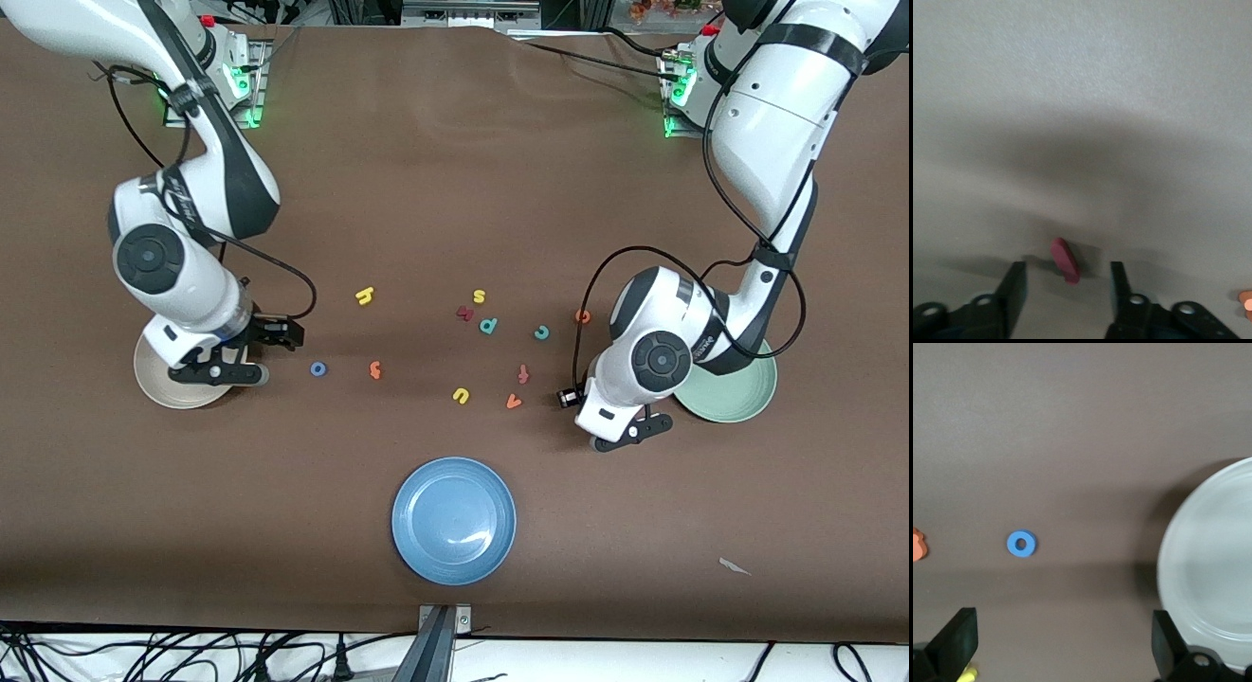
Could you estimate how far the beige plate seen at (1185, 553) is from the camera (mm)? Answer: 267 mm
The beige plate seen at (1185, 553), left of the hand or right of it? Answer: right
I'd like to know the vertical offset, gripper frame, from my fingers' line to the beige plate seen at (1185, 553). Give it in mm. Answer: up: 7 mm
